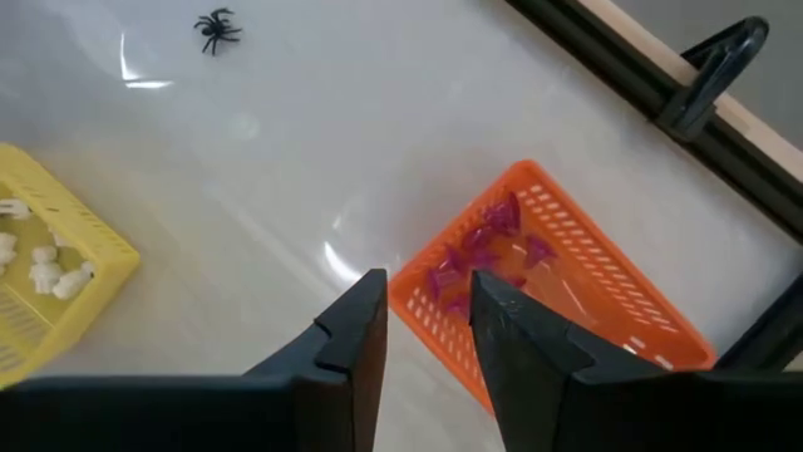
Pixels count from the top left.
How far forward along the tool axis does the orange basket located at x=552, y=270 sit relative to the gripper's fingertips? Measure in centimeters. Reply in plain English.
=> Measured along the approach axis, the fingertips are short of the orange basket located at x=552, y=270 by 14.8 cm.
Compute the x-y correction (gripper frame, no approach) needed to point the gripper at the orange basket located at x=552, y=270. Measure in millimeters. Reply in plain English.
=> To center the orange basket located at x=552, y=270 on the tool axis, the gripper moves 91 mm right and 69 mm down.
